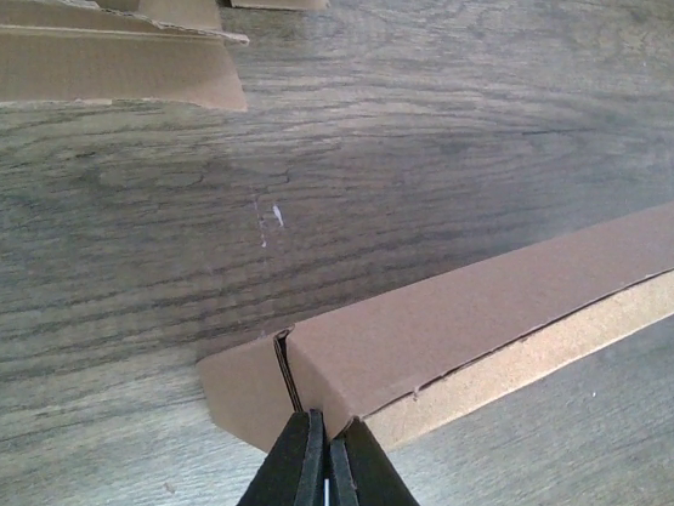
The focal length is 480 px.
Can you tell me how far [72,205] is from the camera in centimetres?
20.9

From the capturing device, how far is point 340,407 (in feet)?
0.301

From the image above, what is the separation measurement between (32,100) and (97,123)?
41mm

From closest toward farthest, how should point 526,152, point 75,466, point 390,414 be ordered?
point 390,414 → point 75,466 → point 526,152

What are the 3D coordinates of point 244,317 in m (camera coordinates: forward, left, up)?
(0.227, 0.044, -0.031)

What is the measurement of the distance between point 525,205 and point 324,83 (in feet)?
0.497

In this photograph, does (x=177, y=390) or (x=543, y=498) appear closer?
(x=177, y=390)

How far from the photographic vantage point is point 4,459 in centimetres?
17.7

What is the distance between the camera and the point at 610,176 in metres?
0.355

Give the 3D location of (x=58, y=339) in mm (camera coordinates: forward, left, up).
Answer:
(195, 117, -36)

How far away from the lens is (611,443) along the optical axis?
298mm

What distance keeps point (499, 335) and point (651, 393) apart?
11.01 inches

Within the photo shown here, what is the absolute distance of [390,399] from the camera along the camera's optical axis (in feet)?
0.302

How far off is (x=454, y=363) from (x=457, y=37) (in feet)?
0.944

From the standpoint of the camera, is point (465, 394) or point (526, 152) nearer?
point (465, 394)

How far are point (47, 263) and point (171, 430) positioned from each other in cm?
9.0

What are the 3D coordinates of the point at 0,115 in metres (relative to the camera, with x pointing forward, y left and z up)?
(0.207, 0.150, 0.061)

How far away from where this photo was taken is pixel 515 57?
0.346 meters

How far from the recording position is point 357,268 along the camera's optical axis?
257 mm

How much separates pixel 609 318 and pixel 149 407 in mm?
178

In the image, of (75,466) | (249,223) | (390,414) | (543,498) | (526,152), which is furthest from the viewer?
(526,152)

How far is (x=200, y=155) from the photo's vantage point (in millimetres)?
238
